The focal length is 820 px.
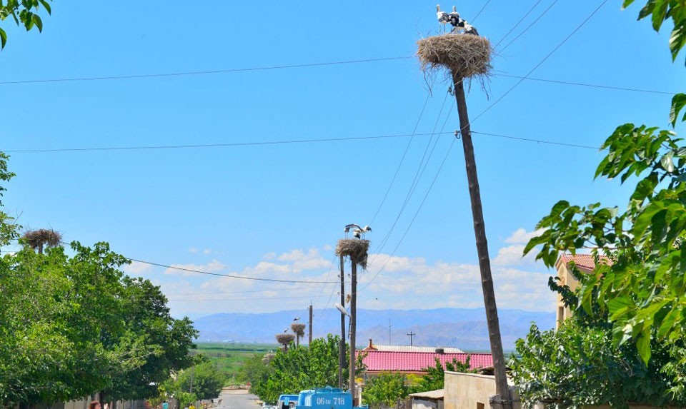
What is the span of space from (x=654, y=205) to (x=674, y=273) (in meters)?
0.41

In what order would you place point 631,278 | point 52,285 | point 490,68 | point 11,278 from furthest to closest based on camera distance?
1. point 52,285
2. point 11,278
3. point 490,68
4. point 631,278

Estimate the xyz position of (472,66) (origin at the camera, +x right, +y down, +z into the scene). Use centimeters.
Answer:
(266, -284, 1686)

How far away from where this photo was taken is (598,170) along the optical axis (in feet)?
16.2

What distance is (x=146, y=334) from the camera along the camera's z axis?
4931cm

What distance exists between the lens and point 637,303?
510 cm

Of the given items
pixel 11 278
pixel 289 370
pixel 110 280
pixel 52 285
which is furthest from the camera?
pixel 289 370

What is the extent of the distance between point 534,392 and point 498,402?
1043 mm

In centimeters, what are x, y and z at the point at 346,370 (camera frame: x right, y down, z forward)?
(19, 958, 4731)

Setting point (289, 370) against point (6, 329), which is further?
point (289, 370)

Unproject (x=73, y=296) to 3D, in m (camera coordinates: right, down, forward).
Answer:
(-8.54, 2.92, 26.03)

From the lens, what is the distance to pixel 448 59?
16.9 m

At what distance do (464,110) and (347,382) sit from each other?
35001 millimetres

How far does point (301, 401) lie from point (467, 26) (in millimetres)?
12024

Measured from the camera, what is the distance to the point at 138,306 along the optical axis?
1887 inches

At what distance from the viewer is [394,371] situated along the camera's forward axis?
6519 cm

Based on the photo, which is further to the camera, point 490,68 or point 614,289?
point 490,68

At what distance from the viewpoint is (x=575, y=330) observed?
55.5 feet

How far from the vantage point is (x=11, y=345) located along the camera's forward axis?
19562 millimetres

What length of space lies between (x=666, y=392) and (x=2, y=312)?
14.4 m

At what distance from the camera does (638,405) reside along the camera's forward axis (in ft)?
52.6

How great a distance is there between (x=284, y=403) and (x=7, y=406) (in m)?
9.06

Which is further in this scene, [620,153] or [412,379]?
[412,379]
